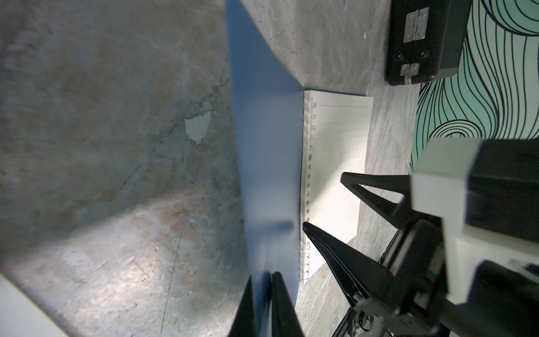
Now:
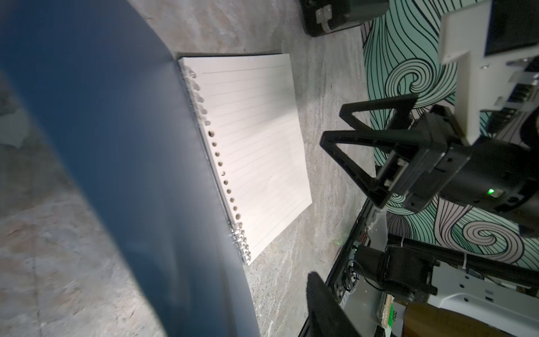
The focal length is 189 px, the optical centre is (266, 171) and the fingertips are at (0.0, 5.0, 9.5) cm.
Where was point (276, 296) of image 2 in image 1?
[310, 319]
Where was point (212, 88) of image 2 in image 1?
[321, 118]
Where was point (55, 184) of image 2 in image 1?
[208, 179]
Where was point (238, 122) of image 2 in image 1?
[327, 151]
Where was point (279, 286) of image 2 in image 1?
[314, 309]
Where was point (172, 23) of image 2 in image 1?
[306, 58]
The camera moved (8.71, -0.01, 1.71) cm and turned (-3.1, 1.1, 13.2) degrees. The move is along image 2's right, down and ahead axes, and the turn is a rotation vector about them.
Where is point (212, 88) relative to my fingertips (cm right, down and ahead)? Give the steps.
Match in image 1: (321, 118)
Lens distortion: small
With the camera's turn undone = (321, 118) rotated by (3.1, -1.1, -13.2) degrees = (303, 96)
Parallax in x = 303 − 212 = 91 px
Pixels from centre = 303 − 266 = 37 px
Depth = (focal length × move right − pixels from centre × move ahead) / parallax = (189 × 8.71 − 37 × 1.71) / 91 = (1646.19 − 63.27) / 91 = 1582.92 / 91 = 17.4 cm
Right of the camera ≈ -4.9 cm
Down from the camera ≈ -7.2 cm
Offset = (right, down, depth) − fingertips = (-4.9, -7.2, 17.4) − (0.0, 5.0, 9.5) = (-4.9, -12.2, 7.9) cm
Would closing now pinch that exact spot? no
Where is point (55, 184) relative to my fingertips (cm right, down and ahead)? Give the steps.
Match in image 1: (208, 179)
Lens distortion: small
With the camera's turn undone = (208, 179) rotated by (3.1, -1.1, -13.2) degrees = (206, 182)
Parallax in x = 206 − 55 = 151 px
Pixels from centre = 206 − 266 = -60 px
Depth = (focal length × move right − pixels from centre × move ahead) / parallax = (189 × 8.71 − (-60) × 1.71) / 151 = (1646.19 − (-102.6)) / 151 = 1748.79 / 151 = 11.6 cm
Right of the camera = (x − centre x) × depth / focal length = (55 − 266) × 11.6 / 189 = -13.0 cm
Down from the camera = (y − centre y) × depth / focal length = (184 − 171) × 11.6 / 189 = 0.8 cm
Offset = (right, down, depth) − fingertips = (-13.0, 0.8, 11.6) − (0.0, 5.0, 9.5) = (-13.0, -4.2, 2.1) cm
Would closing now pinch that exact spot? no
